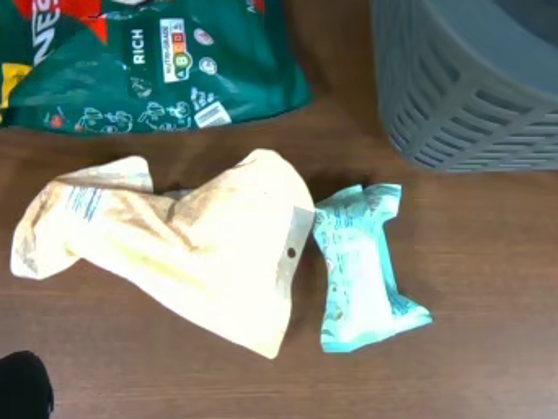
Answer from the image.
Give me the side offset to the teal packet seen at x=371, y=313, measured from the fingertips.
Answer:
Right: 2.3 centimetres.
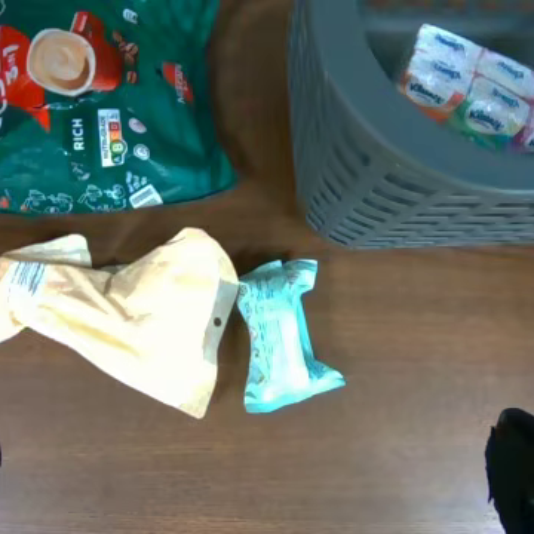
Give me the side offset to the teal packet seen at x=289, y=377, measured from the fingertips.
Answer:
Right: 2.3 centimetres.
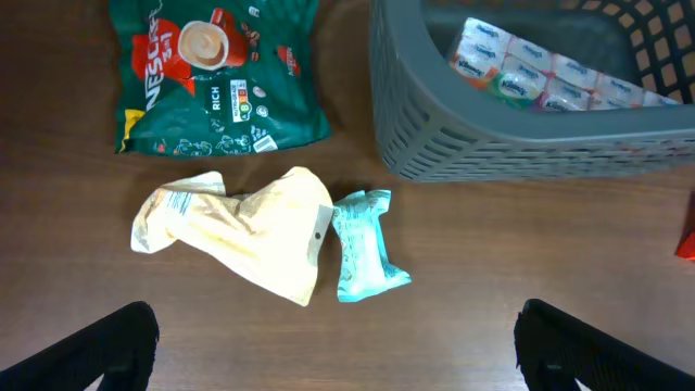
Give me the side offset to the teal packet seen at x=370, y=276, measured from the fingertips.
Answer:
Right: 2.3 centimetres.
